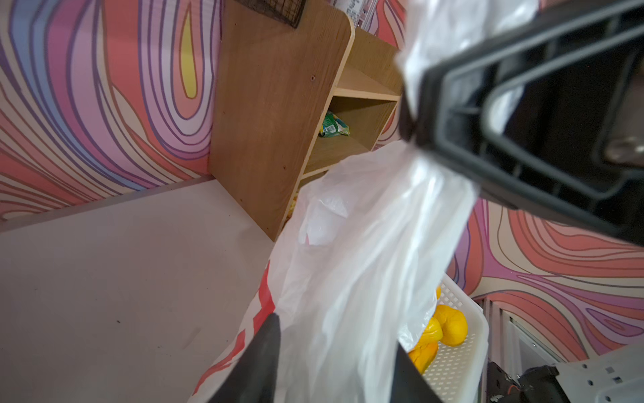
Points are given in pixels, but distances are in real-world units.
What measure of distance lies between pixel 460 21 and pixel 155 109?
1.720 ft

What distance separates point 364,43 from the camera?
0.571 meters

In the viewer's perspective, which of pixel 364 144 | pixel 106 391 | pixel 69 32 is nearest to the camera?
pixel 106 391

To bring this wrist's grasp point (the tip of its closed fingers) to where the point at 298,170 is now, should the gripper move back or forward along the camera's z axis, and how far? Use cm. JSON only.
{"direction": "forward", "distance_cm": 30.9}

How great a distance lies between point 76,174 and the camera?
38.6 centimetres

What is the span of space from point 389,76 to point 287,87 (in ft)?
1.037

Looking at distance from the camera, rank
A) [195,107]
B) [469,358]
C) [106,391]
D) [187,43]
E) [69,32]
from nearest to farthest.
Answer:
[106,391] → [69,32] → [469,358] → [187,43] → [195,107]

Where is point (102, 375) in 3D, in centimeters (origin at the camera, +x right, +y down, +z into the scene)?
(-26.0, 19.5, 26.4)

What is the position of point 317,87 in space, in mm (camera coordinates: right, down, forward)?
(-9, -154, 334)

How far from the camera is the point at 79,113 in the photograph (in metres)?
0.349

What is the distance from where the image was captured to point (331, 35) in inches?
11.84

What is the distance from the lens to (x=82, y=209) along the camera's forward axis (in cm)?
40.0

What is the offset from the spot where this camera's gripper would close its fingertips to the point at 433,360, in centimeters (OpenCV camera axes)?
(19.3, 21.6, 30.1)

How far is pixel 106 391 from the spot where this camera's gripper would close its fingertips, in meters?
0.336

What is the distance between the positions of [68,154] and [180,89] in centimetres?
20.2

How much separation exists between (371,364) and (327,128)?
0.560 m

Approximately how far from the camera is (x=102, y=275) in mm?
334

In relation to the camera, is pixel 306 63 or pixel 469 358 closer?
pixel 306 63

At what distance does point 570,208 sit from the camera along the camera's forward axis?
6.5 centimetres

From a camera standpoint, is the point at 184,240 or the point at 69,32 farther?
the point at 184,240

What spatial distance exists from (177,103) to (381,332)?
534mm

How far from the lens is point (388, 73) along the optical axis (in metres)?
0.559

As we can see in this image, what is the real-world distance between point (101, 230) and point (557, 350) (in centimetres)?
106.6

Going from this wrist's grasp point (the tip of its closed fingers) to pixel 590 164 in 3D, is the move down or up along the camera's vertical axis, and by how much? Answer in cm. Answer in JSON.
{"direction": "up", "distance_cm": 6.0}

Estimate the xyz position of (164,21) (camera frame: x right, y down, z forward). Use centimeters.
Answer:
(-25.9, -26.6, 36.4)

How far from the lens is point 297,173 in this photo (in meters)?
0.406
